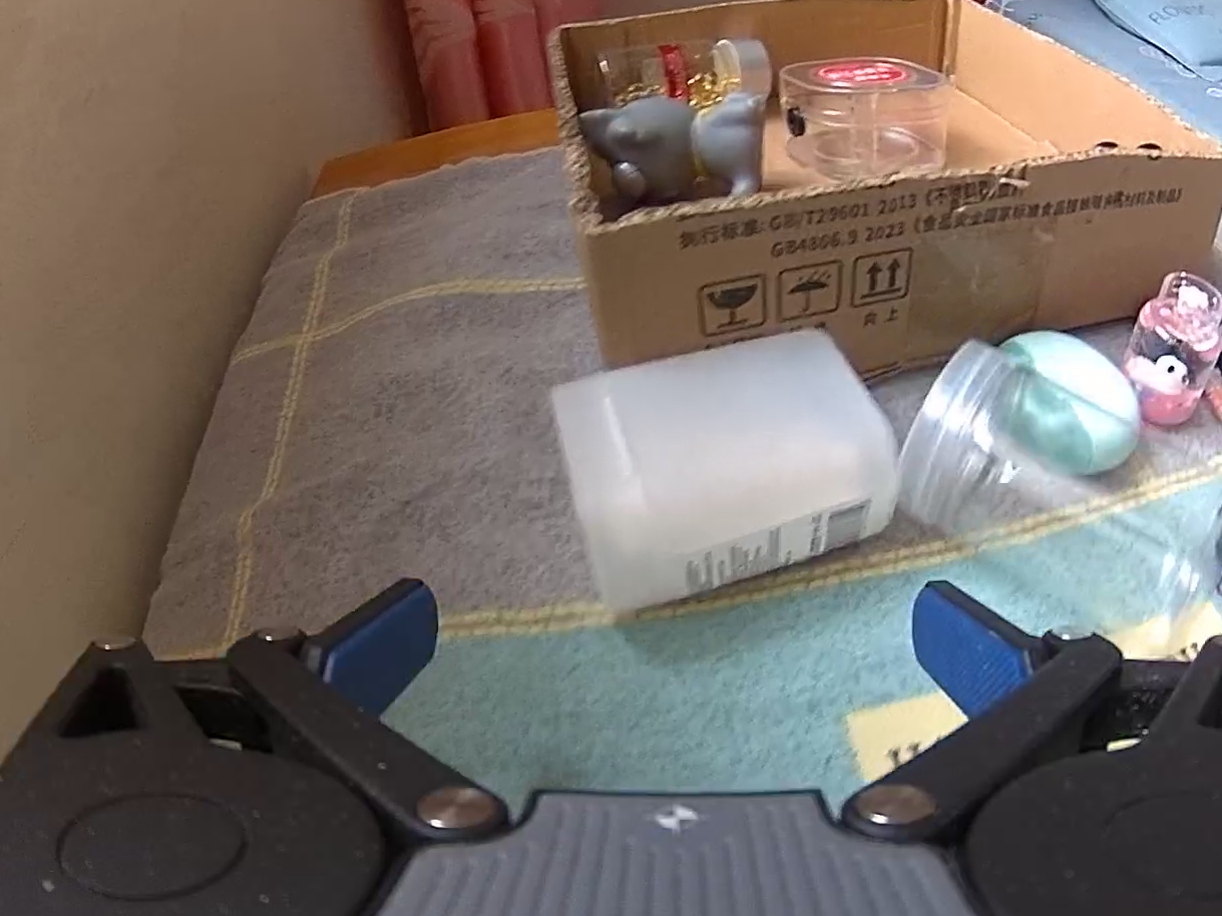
Any idea how wide the frosted white plastic box at (714,467) is? Answer in inches. -> 3.2 in
Tell me how far into the scene the cardboard box at (1076,191) sits, measured from the camera. Answer in inches. -> 8.4 in
I want the one farther from the camera, the grey toy at (653,141) or the frosted white plastic box at (714,467). -> the grey toy
